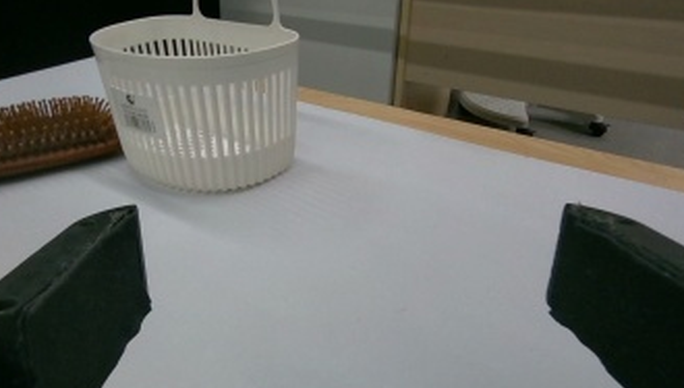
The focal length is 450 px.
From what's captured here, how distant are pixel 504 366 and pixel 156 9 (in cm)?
161.3

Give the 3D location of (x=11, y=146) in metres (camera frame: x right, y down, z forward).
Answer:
(-0.261, -0.038, 0.334)

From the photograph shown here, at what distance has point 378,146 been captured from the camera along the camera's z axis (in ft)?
1.315

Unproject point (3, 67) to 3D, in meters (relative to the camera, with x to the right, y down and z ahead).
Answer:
(-0.995, -0.372, 1.243)

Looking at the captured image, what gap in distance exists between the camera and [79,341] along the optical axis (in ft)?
0.217

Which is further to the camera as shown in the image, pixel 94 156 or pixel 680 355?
pixel 94 156

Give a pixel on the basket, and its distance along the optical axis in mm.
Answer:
[202,111], 288 mm

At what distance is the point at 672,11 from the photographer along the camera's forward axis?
1.133m

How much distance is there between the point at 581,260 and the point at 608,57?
1.381 meters

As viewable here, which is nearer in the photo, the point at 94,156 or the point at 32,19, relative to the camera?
the point at 94,156

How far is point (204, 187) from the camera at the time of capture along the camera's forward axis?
0.315m

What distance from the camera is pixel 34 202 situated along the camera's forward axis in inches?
11.97

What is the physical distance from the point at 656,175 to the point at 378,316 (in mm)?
324

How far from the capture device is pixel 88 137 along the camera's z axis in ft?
1.193

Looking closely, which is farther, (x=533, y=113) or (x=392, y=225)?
(x=533, y=113)

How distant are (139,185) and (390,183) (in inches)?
7.44

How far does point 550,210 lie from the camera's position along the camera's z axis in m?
0.317

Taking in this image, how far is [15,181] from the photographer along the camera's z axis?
1.074 ft
